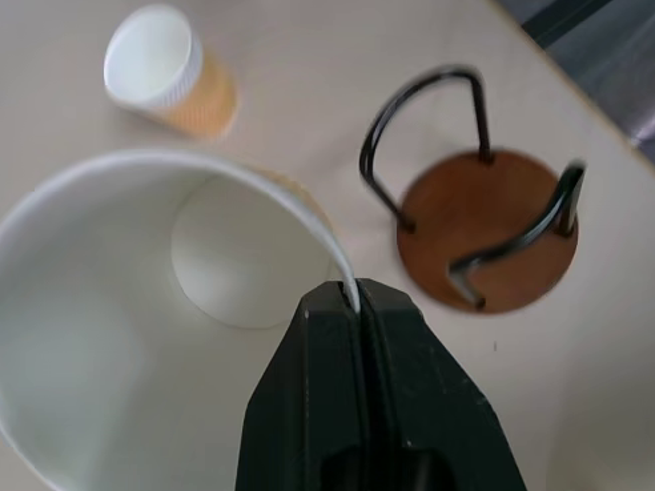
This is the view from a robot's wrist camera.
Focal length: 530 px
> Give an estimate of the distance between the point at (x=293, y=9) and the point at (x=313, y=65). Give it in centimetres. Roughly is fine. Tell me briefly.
About 5 cm.
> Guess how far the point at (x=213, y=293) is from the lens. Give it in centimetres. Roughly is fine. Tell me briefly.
Depth: 16 cm.
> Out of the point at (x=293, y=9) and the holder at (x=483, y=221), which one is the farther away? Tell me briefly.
The point at (x=293, y=9), it's more distant.
